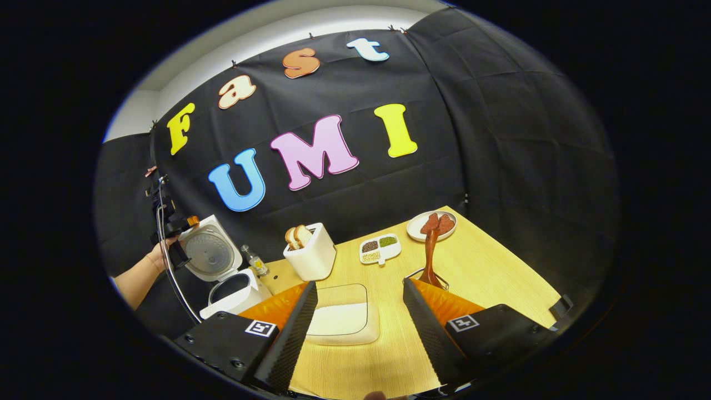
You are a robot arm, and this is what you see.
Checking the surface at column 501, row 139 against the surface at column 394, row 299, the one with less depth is the surface at column 394, row 299.
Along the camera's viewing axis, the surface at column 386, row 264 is 56.7 centimetres out.
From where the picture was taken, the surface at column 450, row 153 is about 88.2 centimetres away.
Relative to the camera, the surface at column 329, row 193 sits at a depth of 85.2 centimetres.
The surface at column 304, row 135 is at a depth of 74.9 centimetres.
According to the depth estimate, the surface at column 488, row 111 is 58.7 centimetres from the camera.
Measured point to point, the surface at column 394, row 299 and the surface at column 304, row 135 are 81.0 centimetres apart.
